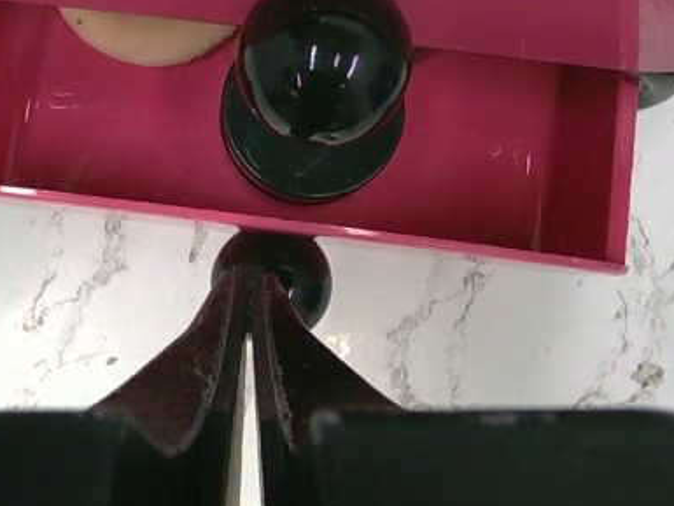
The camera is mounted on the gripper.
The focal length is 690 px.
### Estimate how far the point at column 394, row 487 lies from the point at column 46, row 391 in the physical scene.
252 mm.

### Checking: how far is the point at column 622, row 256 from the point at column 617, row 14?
79 mm.

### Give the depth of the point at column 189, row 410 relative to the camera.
78 mm.

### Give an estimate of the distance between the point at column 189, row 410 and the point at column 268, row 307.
43 mm.

